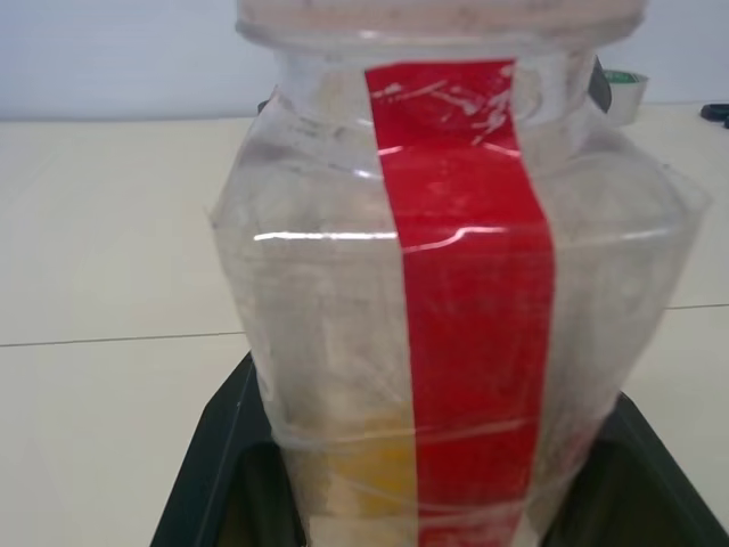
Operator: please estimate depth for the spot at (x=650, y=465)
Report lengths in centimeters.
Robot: 6.2 centimeters
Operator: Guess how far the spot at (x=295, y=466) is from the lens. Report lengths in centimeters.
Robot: 6.7 centimeters
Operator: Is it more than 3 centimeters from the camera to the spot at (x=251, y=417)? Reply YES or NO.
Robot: YES
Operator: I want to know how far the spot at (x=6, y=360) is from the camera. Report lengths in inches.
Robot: 8.2 inches
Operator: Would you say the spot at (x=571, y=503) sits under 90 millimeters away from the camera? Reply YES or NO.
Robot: YES
